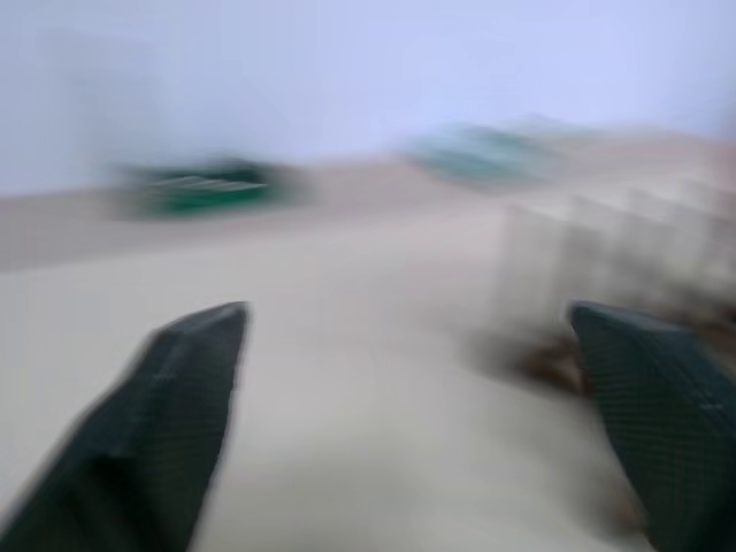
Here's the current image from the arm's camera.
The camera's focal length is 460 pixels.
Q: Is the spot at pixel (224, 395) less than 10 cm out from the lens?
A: yes
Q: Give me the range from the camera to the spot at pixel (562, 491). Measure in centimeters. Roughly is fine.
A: 18 cm
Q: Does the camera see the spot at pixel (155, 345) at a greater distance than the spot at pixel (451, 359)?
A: no
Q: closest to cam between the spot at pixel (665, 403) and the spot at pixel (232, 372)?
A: the spot at pixel (665, 403)
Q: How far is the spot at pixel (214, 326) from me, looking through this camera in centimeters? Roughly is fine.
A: 8 cm
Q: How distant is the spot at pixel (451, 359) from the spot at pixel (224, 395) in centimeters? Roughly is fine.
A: 18 cm
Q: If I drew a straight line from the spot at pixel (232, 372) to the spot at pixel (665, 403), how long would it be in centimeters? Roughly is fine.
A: 8 cm
